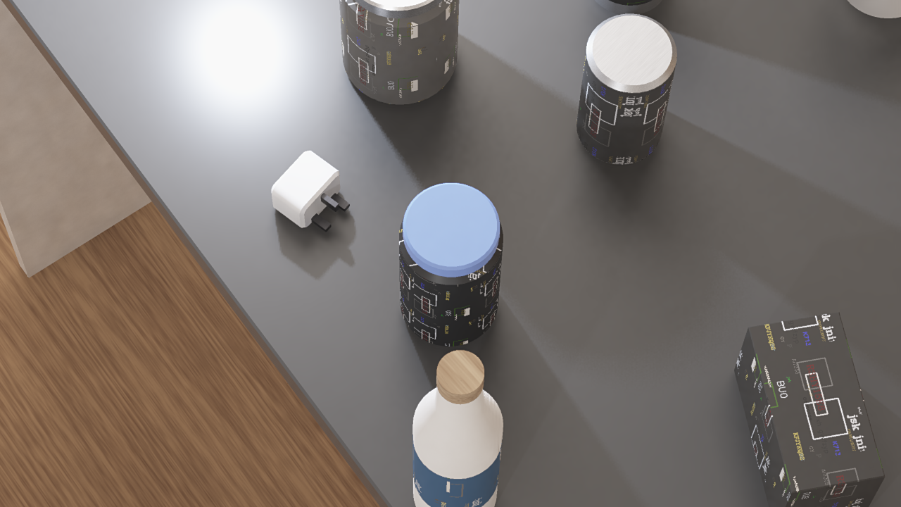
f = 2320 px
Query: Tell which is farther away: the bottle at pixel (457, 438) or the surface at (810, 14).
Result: The surface at (810, 14)
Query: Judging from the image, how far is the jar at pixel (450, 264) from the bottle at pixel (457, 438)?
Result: 0.14 m
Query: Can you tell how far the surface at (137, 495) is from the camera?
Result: 2.62 m
